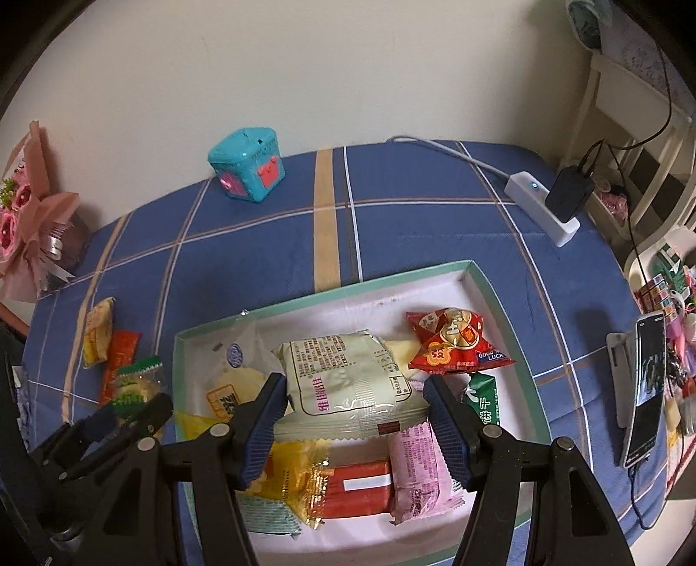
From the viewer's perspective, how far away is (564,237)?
0.249m

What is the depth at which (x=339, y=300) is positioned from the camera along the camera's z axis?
231 millimetres

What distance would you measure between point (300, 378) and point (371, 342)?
42mm

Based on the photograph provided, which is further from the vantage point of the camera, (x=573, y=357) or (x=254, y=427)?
(x=573, y=357)

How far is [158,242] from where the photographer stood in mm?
318

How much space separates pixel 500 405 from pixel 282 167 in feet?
1.270

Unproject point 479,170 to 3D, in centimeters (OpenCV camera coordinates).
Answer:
(19.0, -20.5, 33.3)

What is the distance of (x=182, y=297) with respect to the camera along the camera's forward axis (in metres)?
0.265

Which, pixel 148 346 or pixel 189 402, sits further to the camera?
pixel 148 346

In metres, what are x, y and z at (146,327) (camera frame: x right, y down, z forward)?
(-0.249, 0.025, 0.252)

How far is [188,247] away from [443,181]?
13.96 inches

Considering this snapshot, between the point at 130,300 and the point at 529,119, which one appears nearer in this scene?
the point at 130,300

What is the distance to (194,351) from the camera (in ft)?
0.738

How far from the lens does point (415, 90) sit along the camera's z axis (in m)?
0.301

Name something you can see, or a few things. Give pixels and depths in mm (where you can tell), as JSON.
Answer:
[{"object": "white power strip", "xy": [540, 206], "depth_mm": 263}, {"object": "stand", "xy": [618, 377]}, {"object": "red triangular pack", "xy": [457, 343], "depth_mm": 172}, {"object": "box", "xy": [332, 295], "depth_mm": 225}, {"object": "pale cream snack pack", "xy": [348, 383], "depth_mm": 108}, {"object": "yellow pack", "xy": [291, 474]}]

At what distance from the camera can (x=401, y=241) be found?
27.4 centimetres

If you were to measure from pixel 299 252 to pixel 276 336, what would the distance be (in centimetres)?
9.6

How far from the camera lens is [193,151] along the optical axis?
33.4 cm
